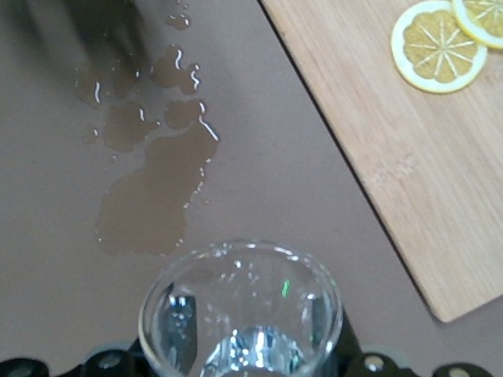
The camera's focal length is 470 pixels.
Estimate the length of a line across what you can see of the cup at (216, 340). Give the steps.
True size ≈ 5.2 cm
Opposite edges: (141, 340), (337, 340)
Apparent size = 337 − 141 = 196 px
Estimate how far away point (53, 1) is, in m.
0.34
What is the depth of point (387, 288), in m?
0.29
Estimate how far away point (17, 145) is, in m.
0.33
